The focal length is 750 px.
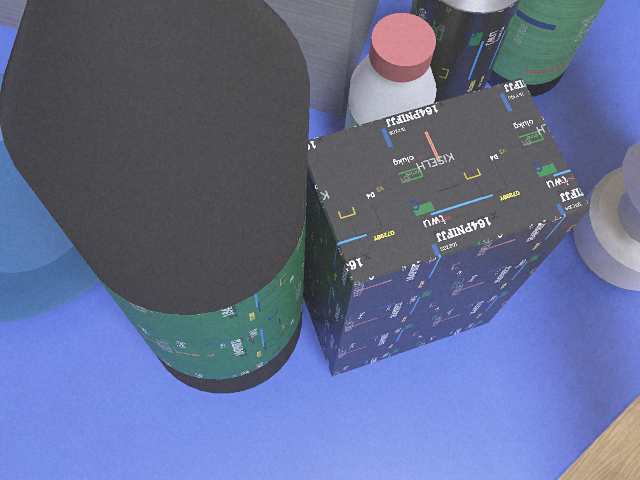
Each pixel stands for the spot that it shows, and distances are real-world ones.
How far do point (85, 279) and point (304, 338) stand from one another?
12.7 centimetres

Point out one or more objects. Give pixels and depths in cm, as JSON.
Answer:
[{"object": "box", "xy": [430, 221], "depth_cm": 27.7}]

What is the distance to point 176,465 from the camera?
0.397 meters

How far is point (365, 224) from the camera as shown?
27.6 centimetres

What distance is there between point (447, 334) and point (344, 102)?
161mm

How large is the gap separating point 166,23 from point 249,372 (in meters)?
0.242

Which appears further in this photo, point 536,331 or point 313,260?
point 536,331

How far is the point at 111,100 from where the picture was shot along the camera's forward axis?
0.171m

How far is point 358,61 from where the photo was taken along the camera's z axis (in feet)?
1.610

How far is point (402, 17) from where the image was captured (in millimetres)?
352

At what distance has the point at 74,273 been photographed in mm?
421

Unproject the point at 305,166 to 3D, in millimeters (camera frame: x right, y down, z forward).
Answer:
(-5, -23, 238)

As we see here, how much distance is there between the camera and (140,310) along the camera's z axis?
27.5cm

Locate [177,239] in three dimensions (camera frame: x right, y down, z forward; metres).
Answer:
(-0.039, 0.000, 0.203)

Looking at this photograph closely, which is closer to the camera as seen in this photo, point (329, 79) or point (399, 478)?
point (399, 478)

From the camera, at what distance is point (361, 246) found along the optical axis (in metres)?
0.273

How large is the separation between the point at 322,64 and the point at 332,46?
20 millimetres

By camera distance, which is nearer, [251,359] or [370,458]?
[251,359]
